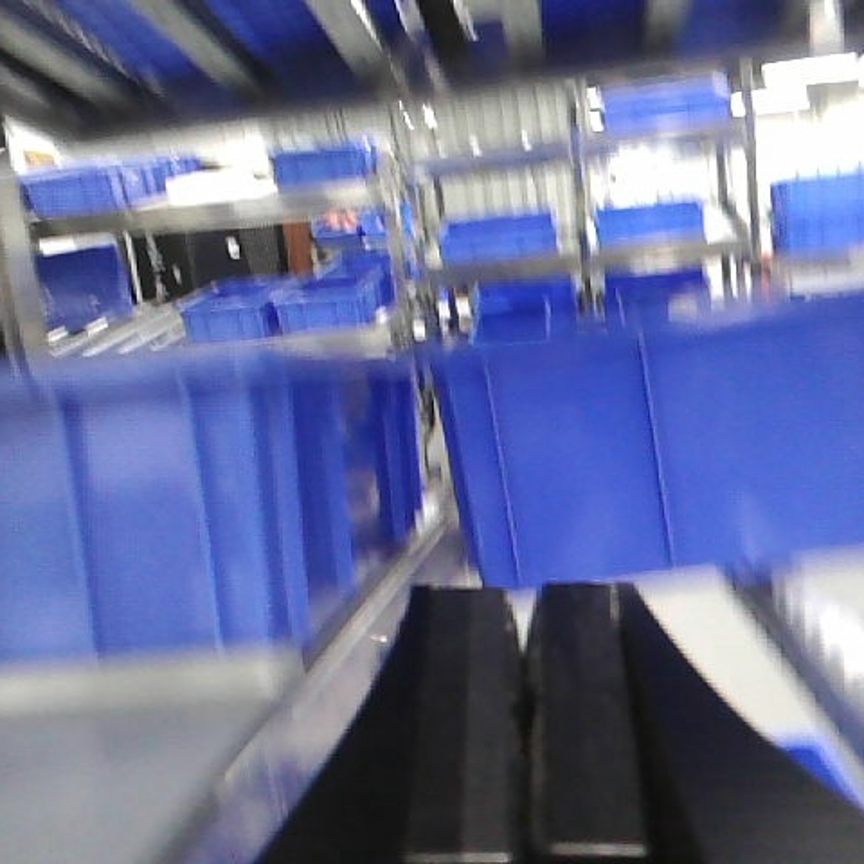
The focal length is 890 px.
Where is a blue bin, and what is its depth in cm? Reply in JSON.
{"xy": [175, 503], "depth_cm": 44.1}
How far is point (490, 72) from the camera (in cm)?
95.3
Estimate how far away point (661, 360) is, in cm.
54.6
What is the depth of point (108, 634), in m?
0.449
